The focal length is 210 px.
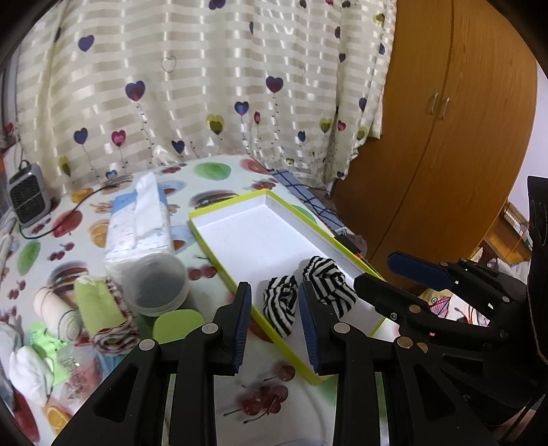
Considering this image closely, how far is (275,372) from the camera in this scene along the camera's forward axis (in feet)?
0.599

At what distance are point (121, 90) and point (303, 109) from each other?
2.112ft

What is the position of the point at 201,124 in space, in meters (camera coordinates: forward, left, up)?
(0.580, 0.228, 0.344)

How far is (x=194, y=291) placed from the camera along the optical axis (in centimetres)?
24.0

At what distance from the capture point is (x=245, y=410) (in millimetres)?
147

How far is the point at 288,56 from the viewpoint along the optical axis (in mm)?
540

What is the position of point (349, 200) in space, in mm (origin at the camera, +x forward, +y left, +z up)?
(1071, -406, 176)

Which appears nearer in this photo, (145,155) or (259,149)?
(145,155)

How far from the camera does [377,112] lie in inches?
29.38

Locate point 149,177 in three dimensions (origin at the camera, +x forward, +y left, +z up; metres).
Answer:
(0.268, 0.185, 0.083)

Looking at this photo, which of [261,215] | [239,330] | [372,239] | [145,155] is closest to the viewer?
[239,330]

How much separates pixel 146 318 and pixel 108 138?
0.540 meters

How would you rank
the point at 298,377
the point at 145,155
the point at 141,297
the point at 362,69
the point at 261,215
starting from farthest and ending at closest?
the point at 362,69, the point at 145,155, the point at 261,215, the point at 298,377, the point at 141,297

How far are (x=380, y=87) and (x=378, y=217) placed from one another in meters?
0.619

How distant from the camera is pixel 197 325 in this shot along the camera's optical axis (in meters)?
0.152

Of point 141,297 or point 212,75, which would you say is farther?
point 212,75

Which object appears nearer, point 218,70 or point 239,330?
point 239,330

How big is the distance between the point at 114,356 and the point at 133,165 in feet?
1.860

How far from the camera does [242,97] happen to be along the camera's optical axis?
54.5 centimetres

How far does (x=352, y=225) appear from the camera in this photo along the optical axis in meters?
1.118

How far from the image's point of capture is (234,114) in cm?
57.5

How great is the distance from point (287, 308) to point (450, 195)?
0.817 meters

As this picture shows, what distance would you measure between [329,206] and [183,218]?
0.594 m
